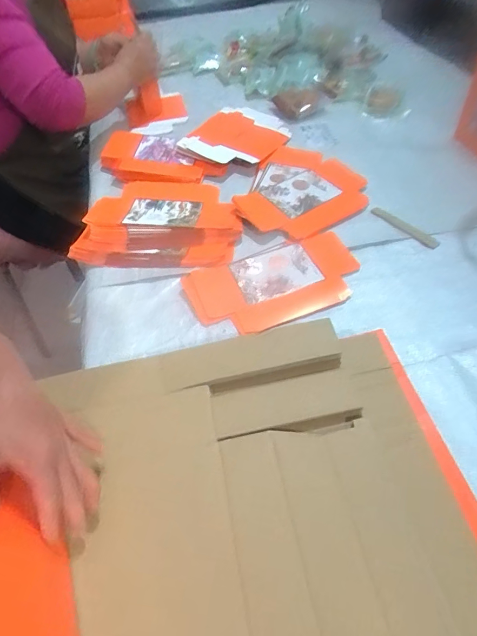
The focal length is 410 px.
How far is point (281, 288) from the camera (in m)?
0.619
